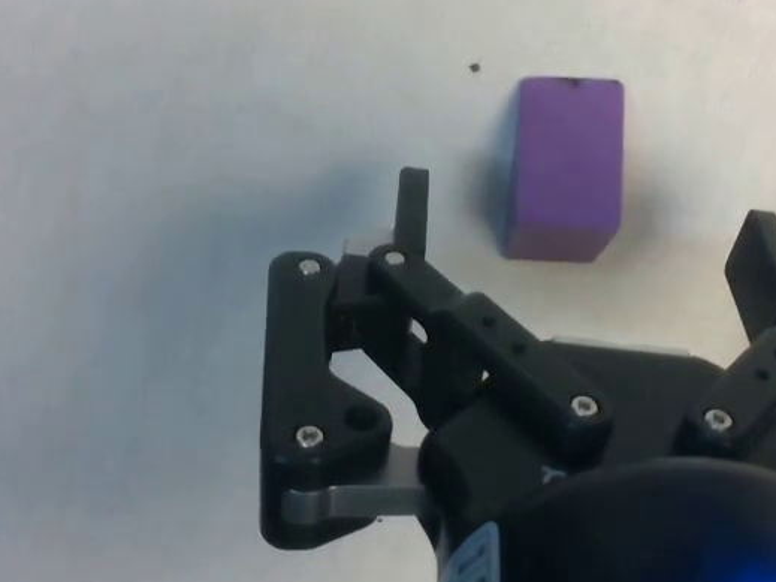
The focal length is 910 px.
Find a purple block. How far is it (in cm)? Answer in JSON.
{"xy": [562, 217], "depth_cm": 24.8}
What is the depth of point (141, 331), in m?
0.303
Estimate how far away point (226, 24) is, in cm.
24.5
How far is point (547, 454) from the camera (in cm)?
13.8
